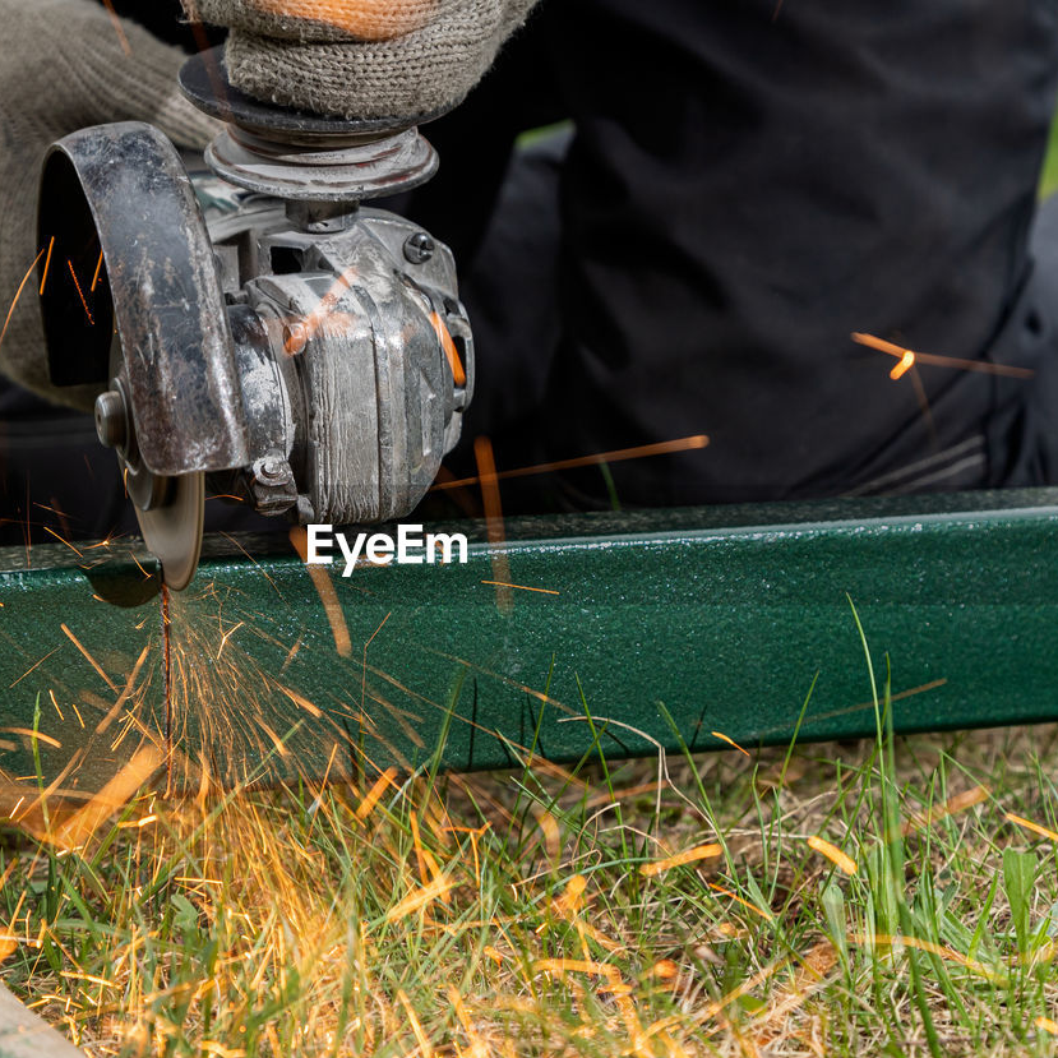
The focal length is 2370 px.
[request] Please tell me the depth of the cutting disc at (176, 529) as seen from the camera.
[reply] ~698 mm.
